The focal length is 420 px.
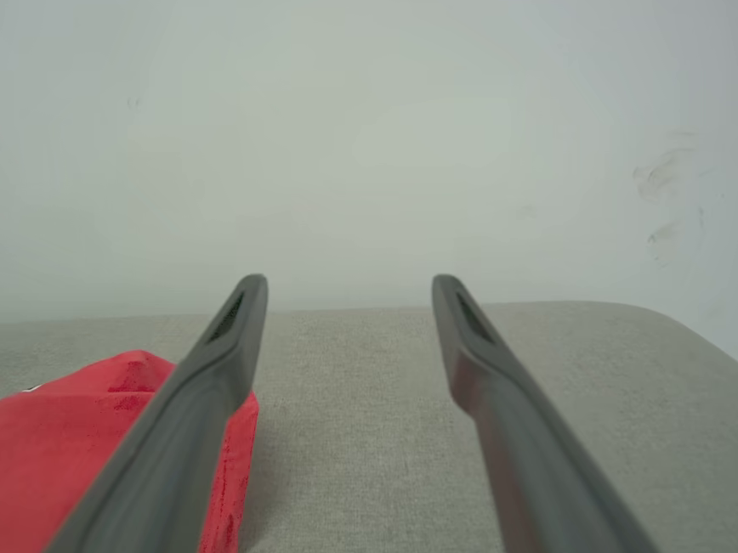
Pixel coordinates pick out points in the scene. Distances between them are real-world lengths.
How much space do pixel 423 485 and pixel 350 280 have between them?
412mm

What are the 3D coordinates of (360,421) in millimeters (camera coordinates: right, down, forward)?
(-7, 108, 310)

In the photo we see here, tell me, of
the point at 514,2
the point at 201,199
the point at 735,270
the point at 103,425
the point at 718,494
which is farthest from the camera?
the point at 735,270

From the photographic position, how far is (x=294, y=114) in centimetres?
55.7

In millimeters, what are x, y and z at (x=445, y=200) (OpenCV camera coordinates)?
(111, -110, 607)

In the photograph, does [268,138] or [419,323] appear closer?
[419,323]

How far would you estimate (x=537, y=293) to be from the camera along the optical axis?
2.183 feet

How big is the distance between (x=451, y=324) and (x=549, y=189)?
583 millimetres

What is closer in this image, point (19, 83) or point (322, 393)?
point (322, 393)

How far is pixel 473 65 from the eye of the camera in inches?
21.34

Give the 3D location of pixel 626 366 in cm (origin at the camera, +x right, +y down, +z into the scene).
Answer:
(22.5, 7.9, 37.4)

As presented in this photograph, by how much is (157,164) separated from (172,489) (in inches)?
24.24

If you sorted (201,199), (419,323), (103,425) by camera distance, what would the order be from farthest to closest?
1. (201,199)
2. (419,323)
3. (103,425)

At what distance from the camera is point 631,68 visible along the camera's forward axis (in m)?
0.550

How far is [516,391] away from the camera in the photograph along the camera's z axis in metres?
0.076

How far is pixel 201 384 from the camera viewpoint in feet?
0.254

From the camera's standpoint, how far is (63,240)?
2.020 feet

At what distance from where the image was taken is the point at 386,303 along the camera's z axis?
0.664 m

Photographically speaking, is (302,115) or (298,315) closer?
(298,315)

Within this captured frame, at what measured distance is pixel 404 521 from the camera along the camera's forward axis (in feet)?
0.790

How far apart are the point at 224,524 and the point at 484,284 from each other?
525 millimetres

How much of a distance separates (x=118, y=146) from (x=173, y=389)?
2.047ft

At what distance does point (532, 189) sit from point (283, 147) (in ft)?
1.183
